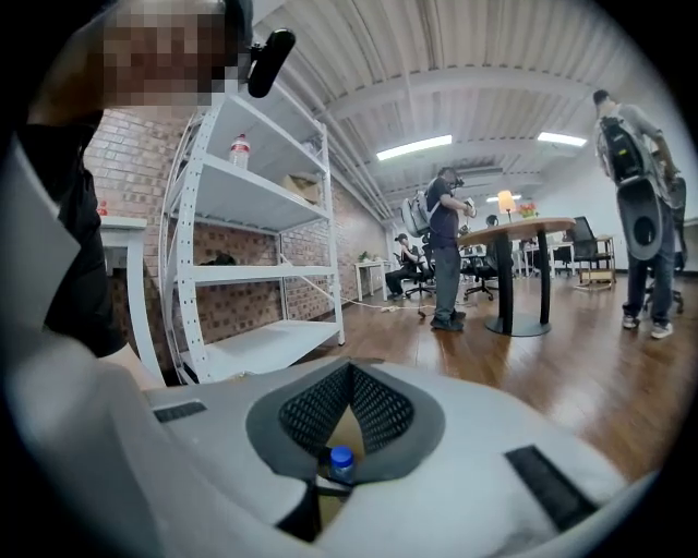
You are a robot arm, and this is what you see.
Q1. How much farther from the viewer is the point at 492,257 than the point at 359,343? (Unit: centimeters) Round it.
A1. roughly 69 centimetres

Q2. Work out which of the point at 419,159 and the point at 381,337 is closer to the camera.
A2. the point at 381,337

Q3. What depth does the camera see the point at 259,294 at? (Unit: centimeters) Round it.
A3. roughly 131 centimetres

